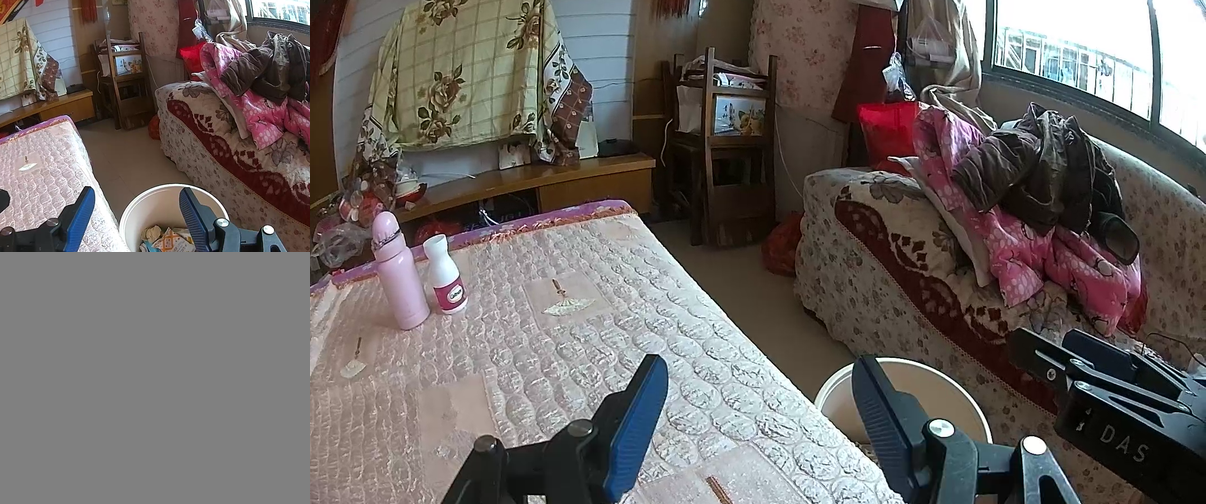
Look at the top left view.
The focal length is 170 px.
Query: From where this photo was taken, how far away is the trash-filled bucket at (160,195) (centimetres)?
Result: Roughly 43.9 centimetres.
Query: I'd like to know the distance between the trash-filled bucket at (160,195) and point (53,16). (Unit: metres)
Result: Roughly 1.927 metres.
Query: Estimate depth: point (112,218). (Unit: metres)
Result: Roughly 0.315 metres.
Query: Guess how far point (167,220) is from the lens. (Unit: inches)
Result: Roughly 19.1 inches.
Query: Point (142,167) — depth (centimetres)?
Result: Roughly 109.7 centimetres.
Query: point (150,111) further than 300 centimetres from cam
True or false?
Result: False.
